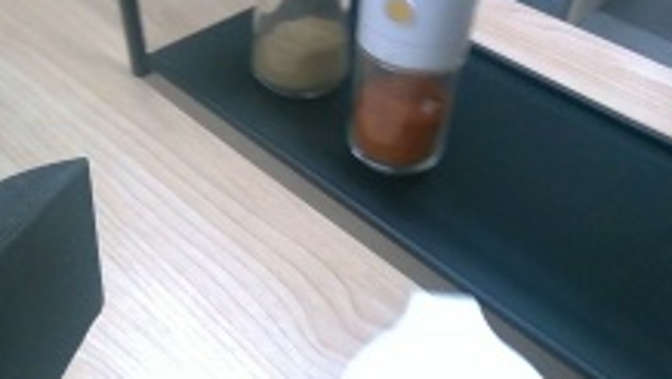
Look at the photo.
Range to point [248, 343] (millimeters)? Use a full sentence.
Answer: From where the picture was taken, point [248, 343] is about 373 millimeters away.
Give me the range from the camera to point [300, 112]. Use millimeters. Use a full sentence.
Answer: Point [300, 112] lies at roughly 490 millimeters from the camera.
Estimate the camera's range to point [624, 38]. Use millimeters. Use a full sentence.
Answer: Looking through the camera, point [624, 38] is about 1867 millimeters away.
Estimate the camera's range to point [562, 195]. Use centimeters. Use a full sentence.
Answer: The depth of point [562, 195] is 45.3 centimeters.
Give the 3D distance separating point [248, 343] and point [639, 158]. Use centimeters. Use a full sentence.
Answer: The vector from point [248, 343] to point [639, 158] has a length of 30.8 centimeters.
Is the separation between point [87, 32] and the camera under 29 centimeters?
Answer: No.
